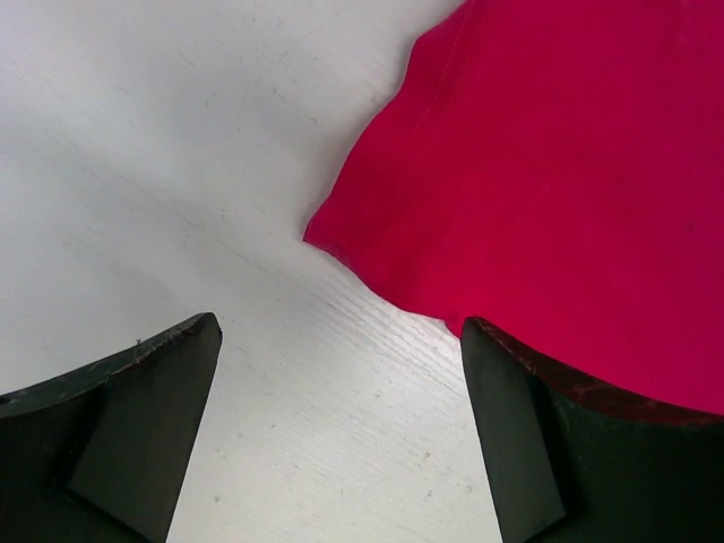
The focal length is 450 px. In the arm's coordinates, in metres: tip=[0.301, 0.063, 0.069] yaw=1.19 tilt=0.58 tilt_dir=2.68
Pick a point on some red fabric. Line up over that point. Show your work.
Red fabric: pixel (534, 191)
Spot straight below the gripper: (336, 276)
Gap right in the picture: about 0.085 m
Gap up in the picture: about 0.038 m
Picture right, in the arm's axes = (cos(yaw), sin(yaw)) = (cos(1.19), sin(1.19)) = (0.372, 0.928)
Picture up, in the arm's axes = (-sin(yaw), cos(yaw)) = (-0.928, 0.372)
Move = gap right * picture right + gap up * picture up = 0.085 * (0.372, 0.928) + 0.038 * (-0.928, 0.372) = (-0.004, 0.093) m
New position = tip + move = (0.301, 0.063) + (-0.004, 0.093) = (0.297, 0.156) m
Distance to move = sqrt((-0.004)^2 + 0.093^2) = 0.093 m
Lined up already (within 0.02 m)? 0.093 >= 0.02, so no
